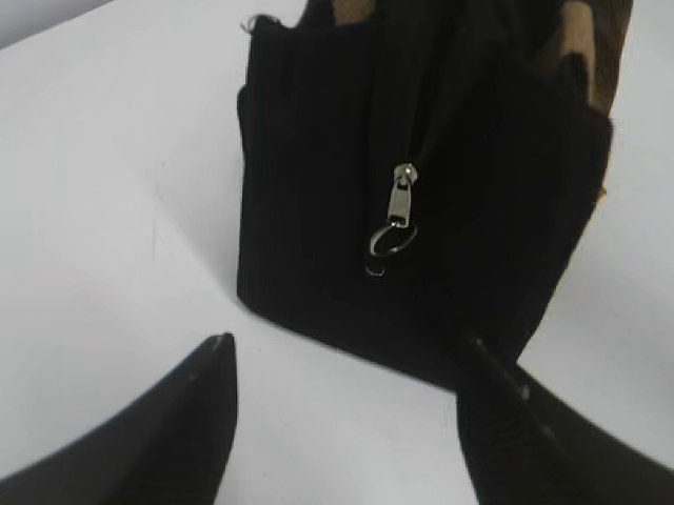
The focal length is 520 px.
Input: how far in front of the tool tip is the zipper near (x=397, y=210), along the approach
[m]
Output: 0.103 meters from the fingertips.
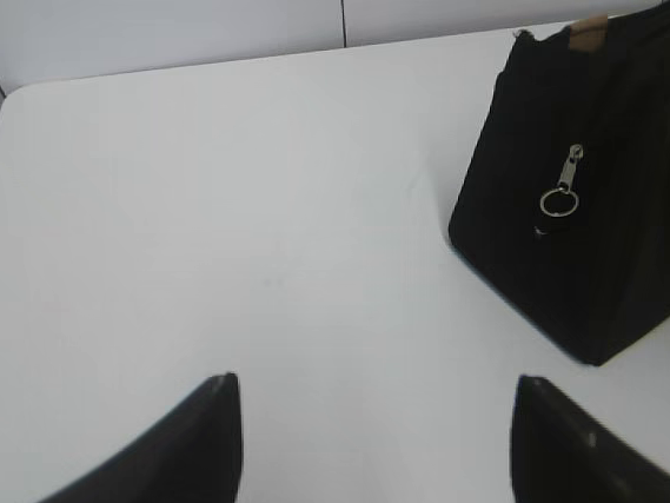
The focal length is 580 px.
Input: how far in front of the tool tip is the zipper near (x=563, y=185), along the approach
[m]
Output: 0.267 meters from the fingertips.
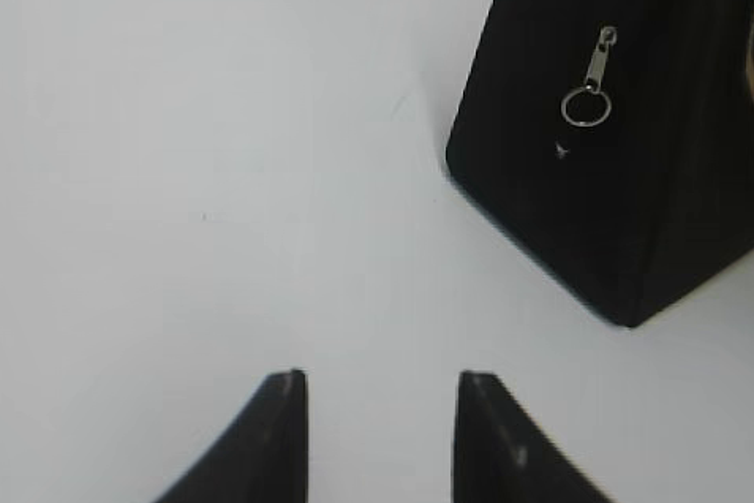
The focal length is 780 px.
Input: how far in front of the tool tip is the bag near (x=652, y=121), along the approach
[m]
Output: 0.263 meters from the fingertips.
